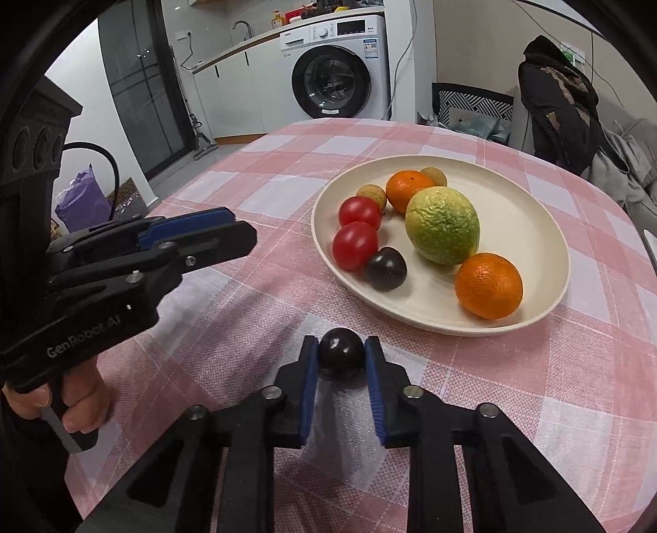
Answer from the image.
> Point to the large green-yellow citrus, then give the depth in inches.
x=442, y=224, 5 in
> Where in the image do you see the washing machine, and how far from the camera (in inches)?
x=340, y=78, 49 in
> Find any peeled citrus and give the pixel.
not in the image
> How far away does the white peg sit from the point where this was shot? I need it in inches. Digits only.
white peg not found
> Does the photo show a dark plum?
yes
